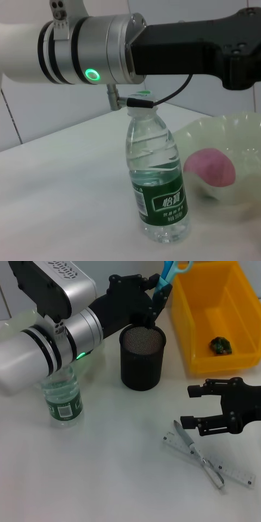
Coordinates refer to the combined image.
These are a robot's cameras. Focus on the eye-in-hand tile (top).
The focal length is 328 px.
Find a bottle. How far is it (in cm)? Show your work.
Location: (156, 185)
Edge pixels: (130, 178), (181, 167)
Size in the image = sqrt((181 - 130)**2 + (178 - 167)**2) = 52 px
Actual size ~ 5.7 cm
Distance from the camera = focal length * actual size / size in the image = 328 * 5.7 / 52 = 36.0 cm
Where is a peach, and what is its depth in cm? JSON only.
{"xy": [209, 168], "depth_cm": 42.3}
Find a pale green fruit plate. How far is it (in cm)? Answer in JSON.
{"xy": [229, 122], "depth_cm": 54.2}
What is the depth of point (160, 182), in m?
0.354
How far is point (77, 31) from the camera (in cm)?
29.4
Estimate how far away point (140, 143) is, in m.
0.351
